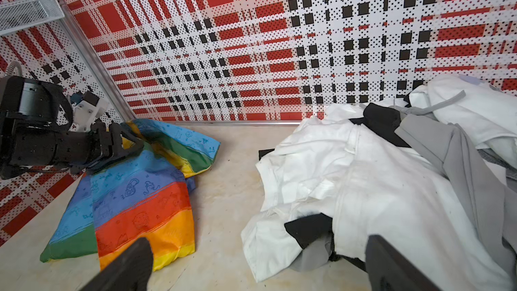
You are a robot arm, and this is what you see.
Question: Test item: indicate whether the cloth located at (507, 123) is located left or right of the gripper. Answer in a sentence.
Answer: For alignment with the cloth located at (507, 123), the direction of travel is right.

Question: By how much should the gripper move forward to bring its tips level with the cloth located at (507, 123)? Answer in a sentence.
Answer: The cloth located at (507, 123) lies ahead of the gripper tips, along the gripper axis, by 23.4 cm.

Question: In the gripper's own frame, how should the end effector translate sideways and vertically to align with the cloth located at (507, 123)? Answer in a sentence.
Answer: The in-plane displacement from the gripper axis to the cloth located at (507, 123) amounts to 37.0 cm right and 6.8 cm down.

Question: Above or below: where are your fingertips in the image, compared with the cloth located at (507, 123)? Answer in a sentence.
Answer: The fingertips appear below the cloth located at (507, 123) in the image.

